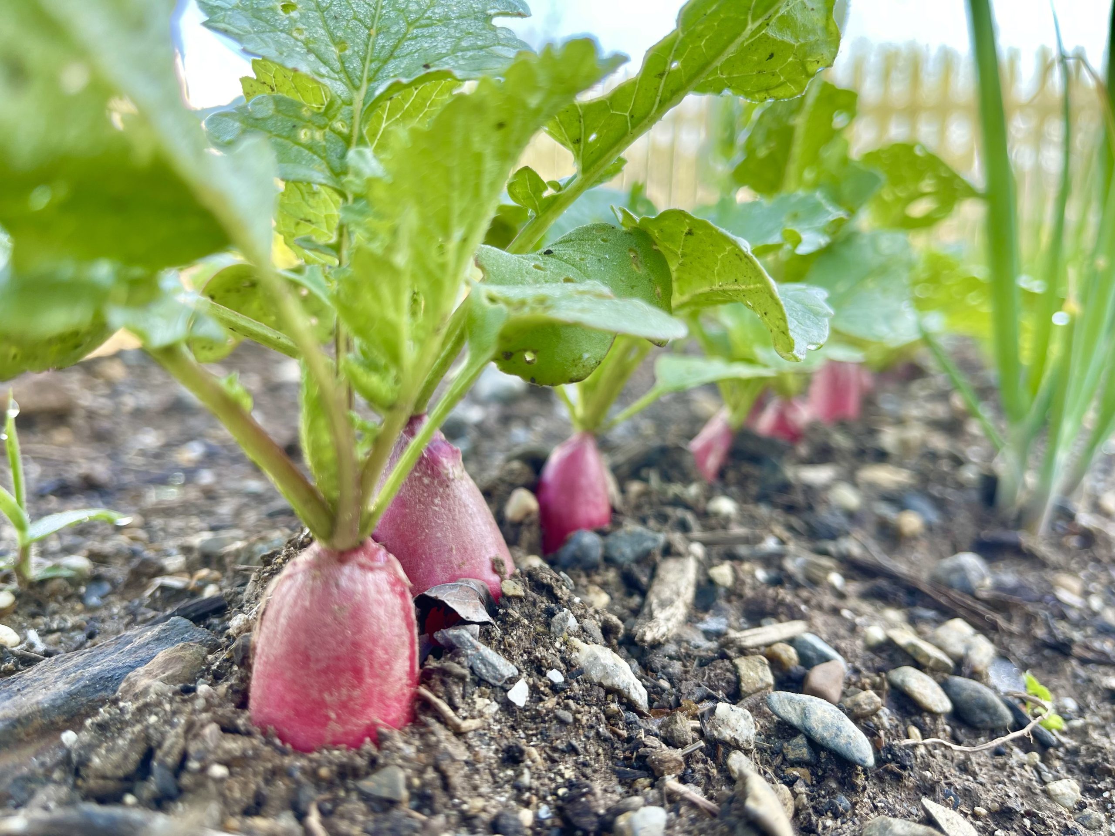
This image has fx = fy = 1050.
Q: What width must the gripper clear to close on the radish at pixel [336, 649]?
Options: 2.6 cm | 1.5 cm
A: 2.6 cm
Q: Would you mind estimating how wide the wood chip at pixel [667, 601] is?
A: 1.0 cm
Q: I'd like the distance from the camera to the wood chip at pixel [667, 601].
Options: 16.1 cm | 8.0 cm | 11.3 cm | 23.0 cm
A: 23.0 cm
